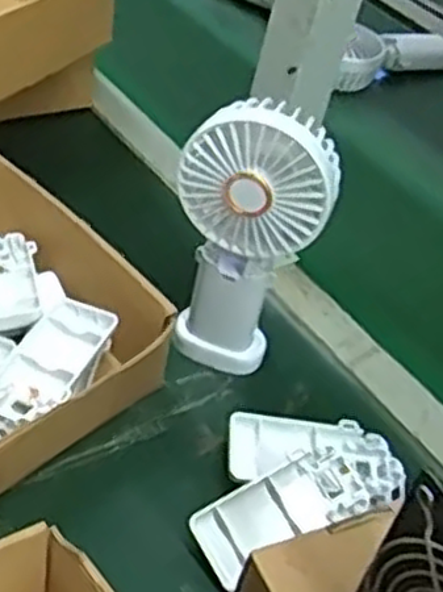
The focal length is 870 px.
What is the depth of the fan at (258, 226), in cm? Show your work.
Endpoints: (299, 109), (184, 355)
True size: about 16.6 cm
Apparent size = sqrt((299 - 184)^2 + (355 - 109)^2) = 272 px
Depth = focal length * true size / apparent size = 870 * 16.6 / 272 = 53.1 cm
